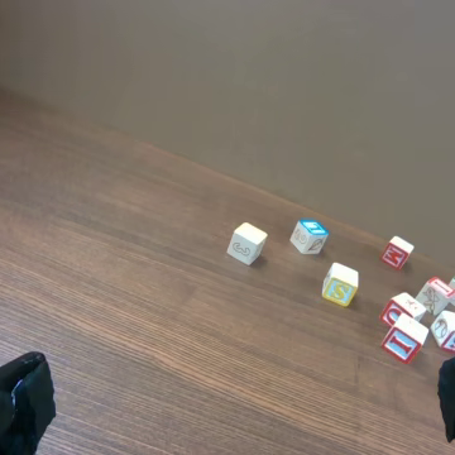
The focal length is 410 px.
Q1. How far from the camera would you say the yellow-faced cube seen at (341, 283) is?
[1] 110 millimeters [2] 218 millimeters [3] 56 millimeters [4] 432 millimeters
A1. [4]

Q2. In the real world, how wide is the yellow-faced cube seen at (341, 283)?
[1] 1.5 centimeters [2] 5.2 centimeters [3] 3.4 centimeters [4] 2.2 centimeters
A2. [3]

